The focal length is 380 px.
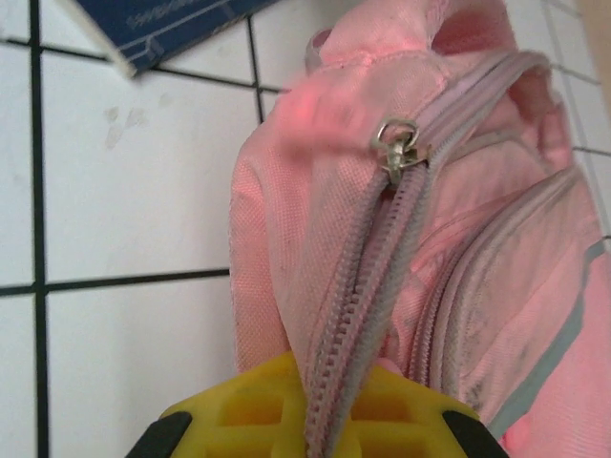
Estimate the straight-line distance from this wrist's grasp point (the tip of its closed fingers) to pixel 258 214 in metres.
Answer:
0.04

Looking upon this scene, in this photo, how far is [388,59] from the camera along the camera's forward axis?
4.30 inches

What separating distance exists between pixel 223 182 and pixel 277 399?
0.13 metres

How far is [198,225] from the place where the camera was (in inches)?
6.78

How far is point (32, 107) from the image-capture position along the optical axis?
5.84 inches

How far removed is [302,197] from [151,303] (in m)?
0.10

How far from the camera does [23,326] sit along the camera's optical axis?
0.13 meters

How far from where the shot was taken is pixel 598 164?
1.402 ft

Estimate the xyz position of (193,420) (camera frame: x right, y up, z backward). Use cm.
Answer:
(-1.8, -3.1, -6.1)

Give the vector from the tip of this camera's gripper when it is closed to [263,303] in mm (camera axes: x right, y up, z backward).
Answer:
(-12, 17, -1)

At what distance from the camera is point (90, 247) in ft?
0.48

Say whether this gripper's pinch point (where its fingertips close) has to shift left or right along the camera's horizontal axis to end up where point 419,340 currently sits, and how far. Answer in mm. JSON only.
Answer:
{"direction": "right", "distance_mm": 30}

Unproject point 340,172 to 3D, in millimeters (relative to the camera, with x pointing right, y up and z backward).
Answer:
(7, 13, -79)

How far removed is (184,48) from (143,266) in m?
0.11

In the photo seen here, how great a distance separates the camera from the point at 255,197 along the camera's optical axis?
0.10 m

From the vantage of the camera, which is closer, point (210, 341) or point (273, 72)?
point (210, 341)

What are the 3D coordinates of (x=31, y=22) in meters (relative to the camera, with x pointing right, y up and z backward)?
(-0.113, 0.087, -0.155)

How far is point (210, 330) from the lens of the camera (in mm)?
165

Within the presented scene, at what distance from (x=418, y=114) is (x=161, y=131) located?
12.8cm

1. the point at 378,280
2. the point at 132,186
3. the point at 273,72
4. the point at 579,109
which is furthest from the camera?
the point at 579,109

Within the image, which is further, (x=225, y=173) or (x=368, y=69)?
(x=225, y=173)

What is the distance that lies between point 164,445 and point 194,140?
150mm

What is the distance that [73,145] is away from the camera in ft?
0.50

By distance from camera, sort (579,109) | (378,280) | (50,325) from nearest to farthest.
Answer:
(378,280), (50,325), (579,109)

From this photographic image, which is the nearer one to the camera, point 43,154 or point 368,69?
point 368,69

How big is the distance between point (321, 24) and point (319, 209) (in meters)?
0.21

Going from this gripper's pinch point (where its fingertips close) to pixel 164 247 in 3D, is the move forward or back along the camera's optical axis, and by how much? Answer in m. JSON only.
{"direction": "forward", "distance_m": 0.070}
